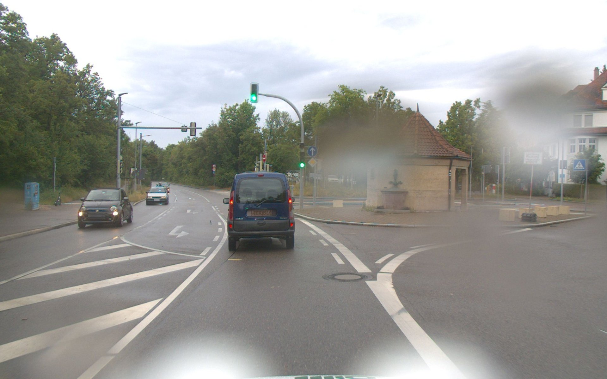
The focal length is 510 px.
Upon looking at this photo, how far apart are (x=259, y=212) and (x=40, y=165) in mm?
33007

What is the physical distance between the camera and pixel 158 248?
42.8ft

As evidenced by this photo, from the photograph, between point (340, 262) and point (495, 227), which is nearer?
point (340, 262)

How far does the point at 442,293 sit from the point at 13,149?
44.4 meters

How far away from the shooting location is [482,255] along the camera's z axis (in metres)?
11.9

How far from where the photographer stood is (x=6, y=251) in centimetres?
1269

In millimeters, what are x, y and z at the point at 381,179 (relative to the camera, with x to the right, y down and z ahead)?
(3609, -335, 25370)

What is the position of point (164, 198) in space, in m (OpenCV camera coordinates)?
(-11.79, 0.97, 41.81)

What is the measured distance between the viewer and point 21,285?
813 cm

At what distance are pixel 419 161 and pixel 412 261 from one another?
14.3 metres

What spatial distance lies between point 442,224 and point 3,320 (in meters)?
15.5

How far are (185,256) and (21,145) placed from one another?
33.5 meters

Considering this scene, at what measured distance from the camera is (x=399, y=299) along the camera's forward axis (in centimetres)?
695

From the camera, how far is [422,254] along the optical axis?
38.5 ft

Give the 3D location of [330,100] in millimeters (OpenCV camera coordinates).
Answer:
(2579, -9542, 59172)

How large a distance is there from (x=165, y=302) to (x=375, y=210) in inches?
724

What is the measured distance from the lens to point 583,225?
71.8 ft

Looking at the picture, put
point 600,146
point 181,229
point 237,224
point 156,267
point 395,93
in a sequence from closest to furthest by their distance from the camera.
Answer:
point 156,267 < point 237,224 < point 181,229 < point 395,93 < point 600,146

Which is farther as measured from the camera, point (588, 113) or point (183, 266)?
point (588, 113)

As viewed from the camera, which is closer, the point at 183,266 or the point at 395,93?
the point at 183,266

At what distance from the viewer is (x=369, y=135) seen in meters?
52.7

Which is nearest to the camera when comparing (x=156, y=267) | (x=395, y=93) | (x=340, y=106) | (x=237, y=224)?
(x=156, y=267)

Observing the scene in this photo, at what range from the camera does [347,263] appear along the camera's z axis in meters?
10.1
